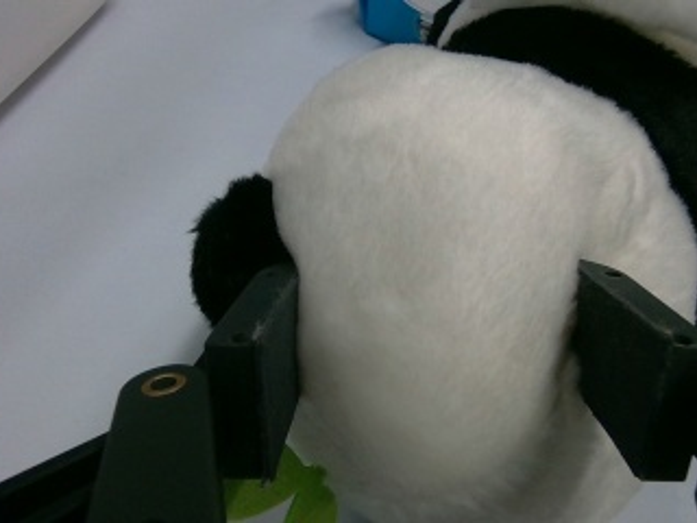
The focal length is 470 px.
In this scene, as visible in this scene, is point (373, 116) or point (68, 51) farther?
point (68, 51)

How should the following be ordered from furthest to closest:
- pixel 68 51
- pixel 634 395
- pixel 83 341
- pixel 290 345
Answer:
pixel 68 51, pixel 83 341, pixel 290 345, pixel 634 395

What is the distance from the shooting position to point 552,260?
0.277 ft

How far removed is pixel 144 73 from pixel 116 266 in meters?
0.145

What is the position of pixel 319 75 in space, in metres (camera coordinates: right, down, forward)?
(-0.019, -0.122, 0.313)

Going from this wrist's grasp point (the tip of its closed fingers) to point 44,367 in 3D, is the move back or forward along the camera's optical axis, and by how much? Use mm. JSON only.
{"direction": "forward", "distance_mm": 66}

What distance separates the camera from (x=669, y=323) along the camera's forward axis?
0.064 metres

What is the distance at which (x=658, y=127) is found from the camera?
0.114m

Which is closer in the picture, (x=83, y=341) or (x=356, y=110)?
(x=356, y=110)

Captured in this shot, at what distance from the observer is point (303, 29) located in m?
0.348

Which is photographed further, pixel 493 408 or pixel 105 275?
pixel 105 275

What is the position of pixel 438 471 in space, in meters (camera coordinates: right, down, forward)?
(0.016, 0.038, 0.084)

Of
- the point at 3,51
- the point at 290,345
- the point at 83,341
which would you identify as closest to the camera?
the point at 290,345

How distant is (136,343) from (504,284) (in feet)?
0.502

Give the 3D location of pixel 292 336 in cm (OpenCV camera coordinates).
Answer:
(-1.0, 1.4, 9.0)

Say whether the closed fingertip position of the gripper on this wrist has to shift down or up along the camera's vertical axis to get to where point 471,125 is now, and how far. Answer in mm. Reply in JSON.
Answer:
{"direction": "up", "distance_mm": 33}

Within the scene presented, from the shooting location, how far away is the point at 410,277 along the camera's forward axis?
8.2 cm

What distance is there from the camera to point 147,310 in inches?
7.71

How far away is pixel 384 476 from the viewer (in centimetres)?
9.1

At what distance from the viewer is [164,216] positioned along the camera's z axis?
8.91 inches

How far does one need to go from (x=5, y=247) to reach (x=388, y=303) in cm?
19.4

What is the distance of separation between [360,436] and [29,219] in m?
0.197

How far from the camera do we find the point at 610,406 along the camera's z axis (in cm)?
7.4

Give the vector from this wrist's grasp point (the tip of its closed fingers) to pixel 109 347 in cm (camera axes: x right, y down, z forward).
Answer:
(-10.9, 2.5, 7.3)

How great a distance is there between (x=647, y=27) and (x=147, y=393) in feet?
0.458

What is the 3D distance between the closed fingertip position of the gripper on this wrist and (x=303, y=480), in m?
0.077

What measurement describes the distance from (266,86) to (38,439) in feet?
0.725
